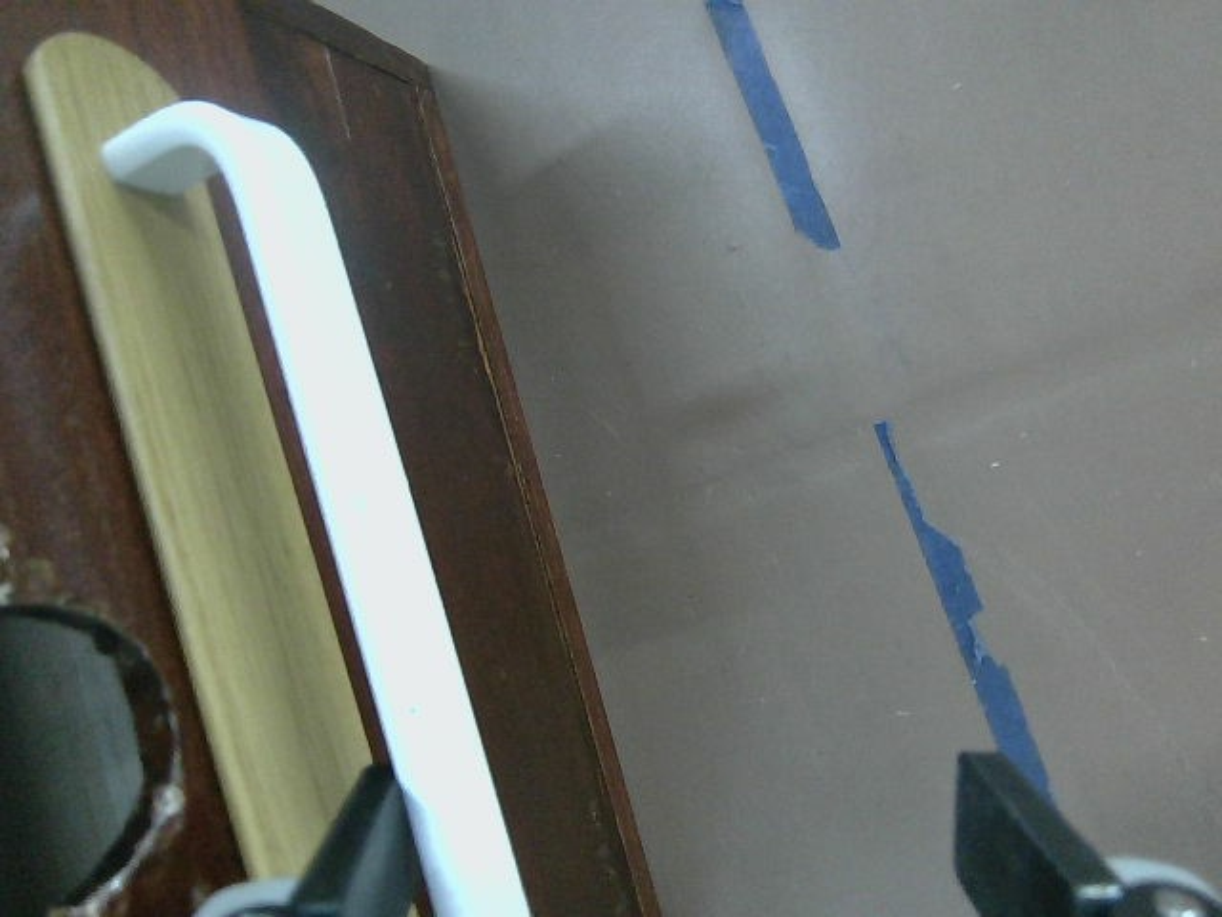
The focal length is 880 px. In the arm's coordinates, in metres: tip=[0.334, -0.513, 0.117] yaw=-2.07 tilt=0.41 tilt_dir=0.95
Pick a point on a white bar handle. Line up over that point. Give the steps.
White bar handle: pixel (188, 142)
Going straight down, the gripper lands at: (812, 633)
Gap right in the image ≈ -0.074 m
Gap up in the image ≈ 0.115 m
Image right, in the arm's axes = (cos(yaw), sin(yaw)) = (cos(-2.07), sin(-2.07)) = (-0.479, -0.878)
Image up, in the arm's axes = (-sin(yaw), cos(yaw)) = (0.878, -0.479)
Move = gap right × image right + gap up × image up = -0.074 × (-0.479, -0.878) + 0.115 × (0.878, -0.479) = (0.136, 0.010) m
Goal = tip + move = (0.334, -0.513) + (0.136, 0.010) = (0.470, -0.503) m
Length of the move = √(0.136² + 0.010²) = 0.136 m
Lined up already (within 0.02 m)? 0.136 ≥ 0.02, so no
